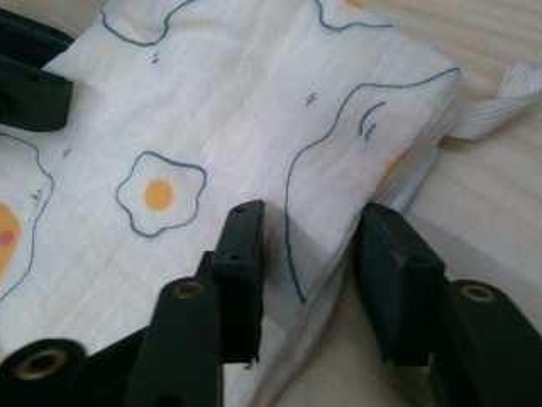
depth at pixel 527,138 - 108 millimeters
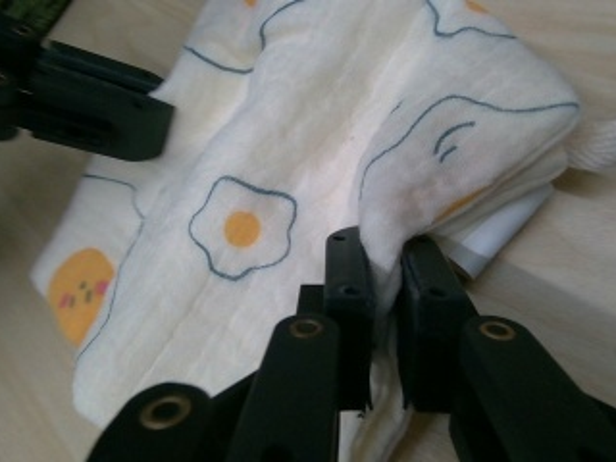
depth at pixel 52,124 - 135 millimeters
